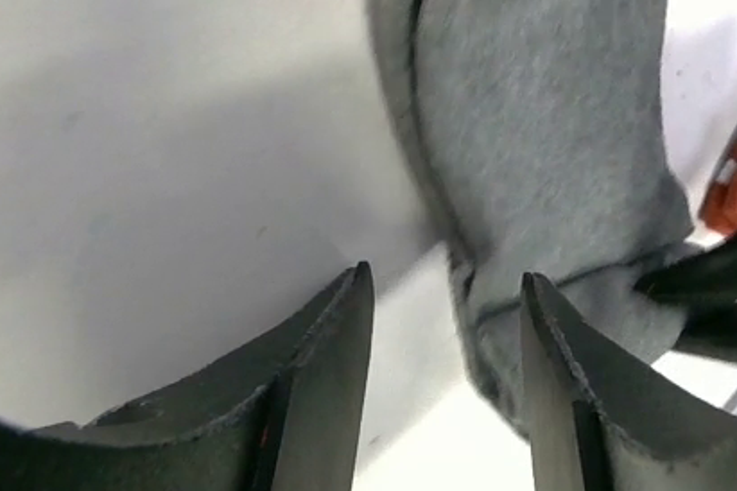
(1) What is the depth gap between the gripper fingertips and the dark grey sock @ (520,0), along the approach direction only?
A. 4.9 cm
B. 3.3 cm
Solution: A
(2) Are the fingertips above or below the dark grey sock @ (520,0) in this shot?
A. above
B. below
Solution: B
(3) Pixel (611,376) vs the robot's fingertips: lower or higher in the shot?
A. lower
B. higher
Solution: A
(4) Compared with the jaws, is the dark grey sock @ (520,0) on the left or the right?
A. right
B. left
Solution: A
